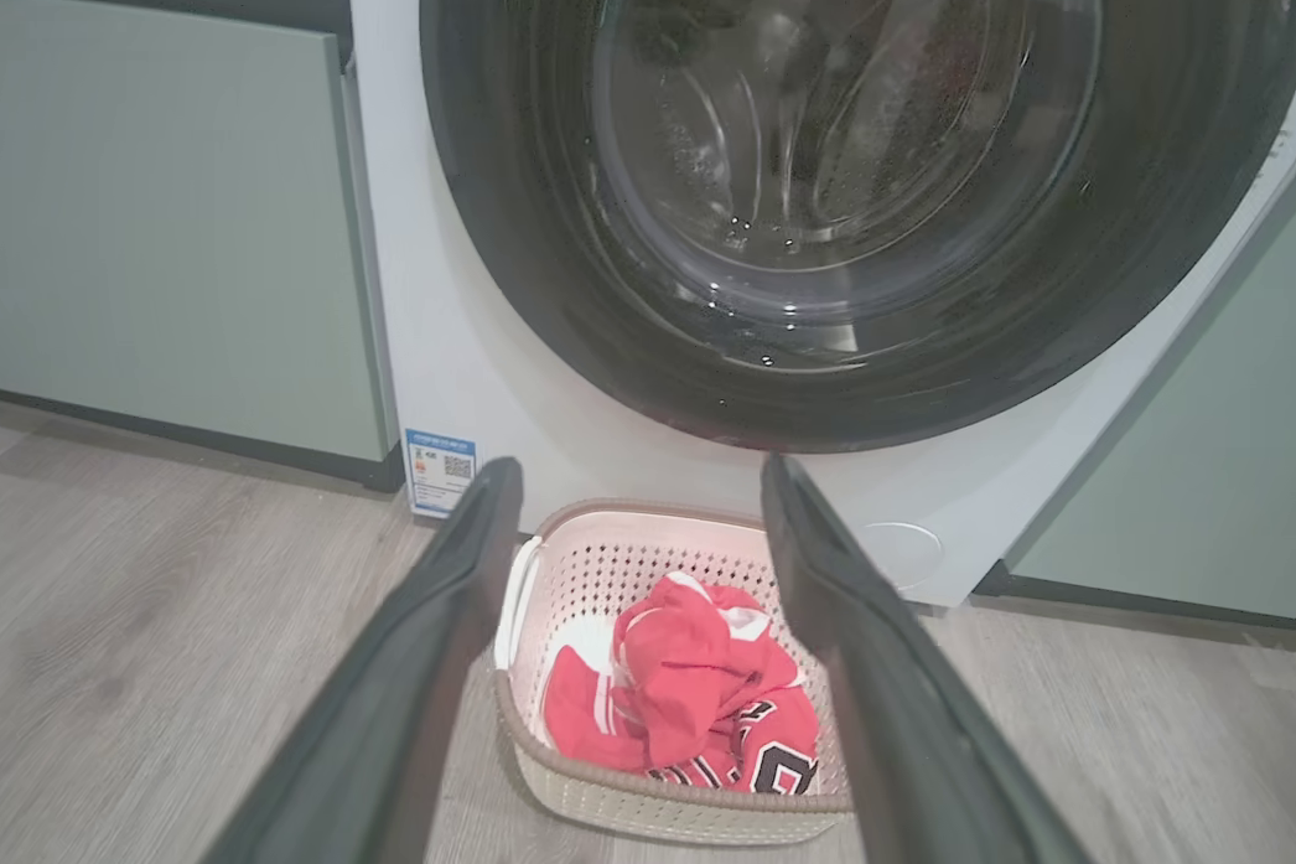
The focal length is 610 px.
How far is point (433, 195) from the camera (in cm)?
42.9
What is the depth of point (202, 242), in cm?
48.3
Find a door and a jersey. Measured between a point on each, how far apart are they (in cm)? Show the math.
Door: pixel (846, 171), depth ≈ 42.6 cm
Jersey: pixel (685, 691), depth ≈ 43.3 cm
Gap in the image plane ≈ 38.7 cm
Depth gap = 43.3 − 42.6 = 0.7 cm
Total distance = √(gap in the image plane² + depth gap²) = √(38.7² + 0.7²) = 38.7 cm
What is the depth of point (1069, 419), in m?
0.50
